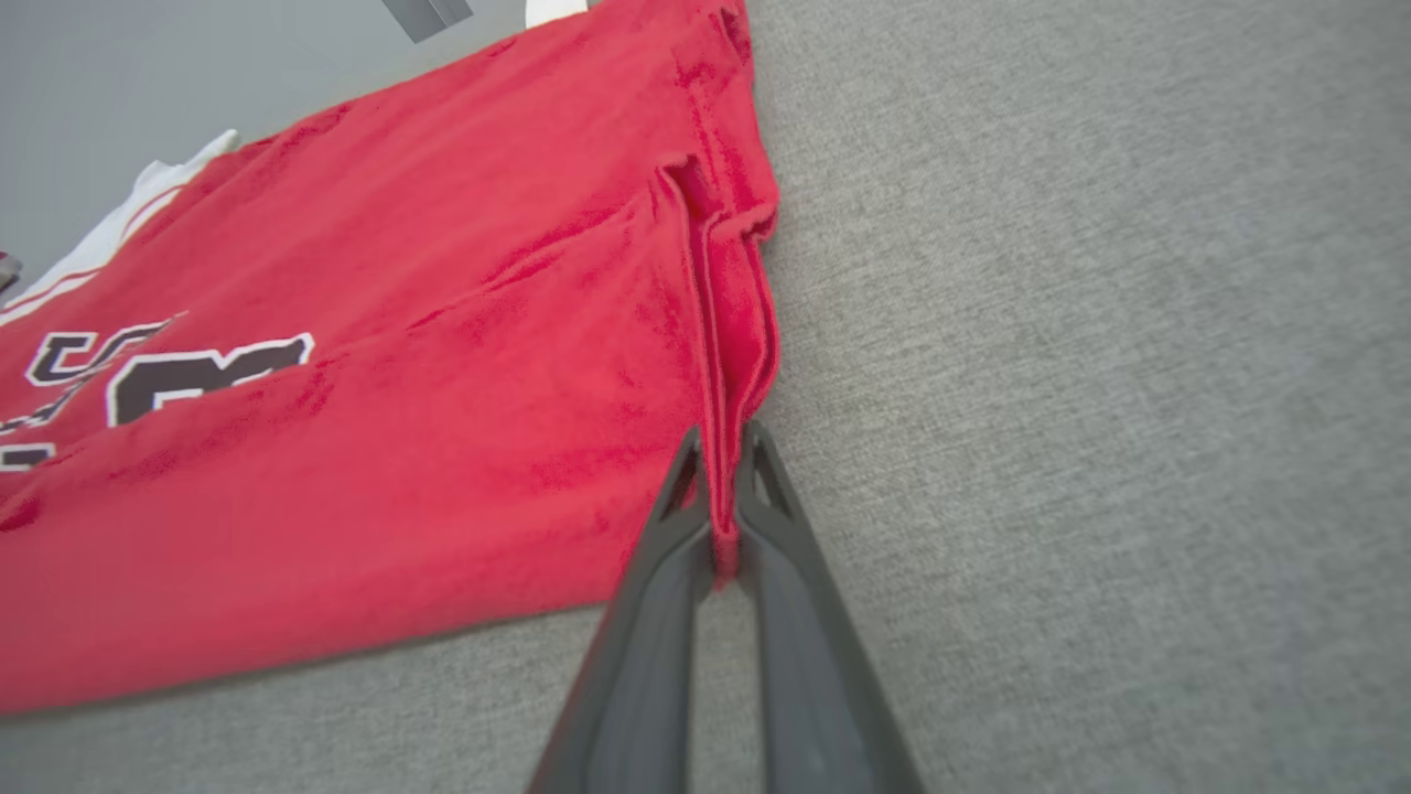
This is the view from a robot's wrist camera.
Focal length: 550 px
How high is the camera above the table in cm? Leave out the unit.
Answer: 10.9
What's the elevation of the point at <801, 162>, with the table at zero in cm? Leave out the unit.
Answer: 0.0
